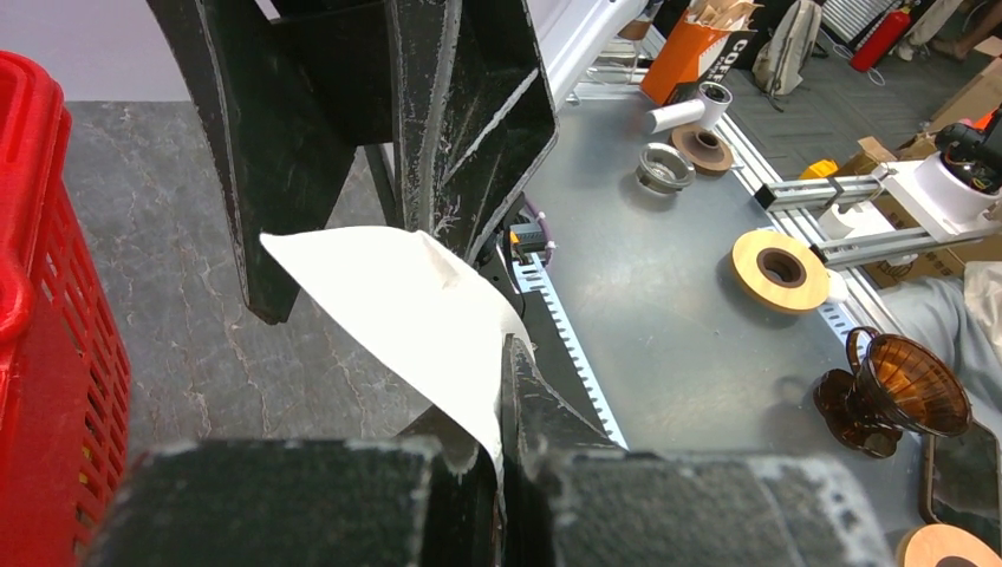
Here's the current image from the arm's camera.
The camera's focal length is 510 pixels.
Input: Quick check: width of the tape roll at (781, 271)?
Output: Just about 117 millimeters.
